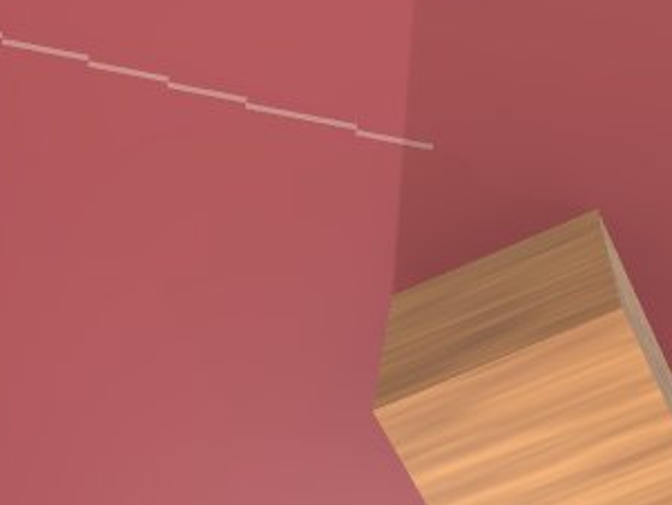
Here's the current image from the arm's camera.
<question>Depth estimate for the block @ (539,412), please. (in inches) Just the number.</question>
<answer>4.3</answer>
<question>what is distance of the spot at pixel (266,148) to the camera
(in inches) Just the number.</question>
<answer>5.1</answer>
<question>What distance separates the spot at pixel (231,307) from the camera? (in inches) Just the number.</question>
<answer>5.4</answer>
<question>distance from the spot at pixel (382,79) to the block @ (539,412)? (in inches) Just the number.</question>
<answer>1.6</answer>
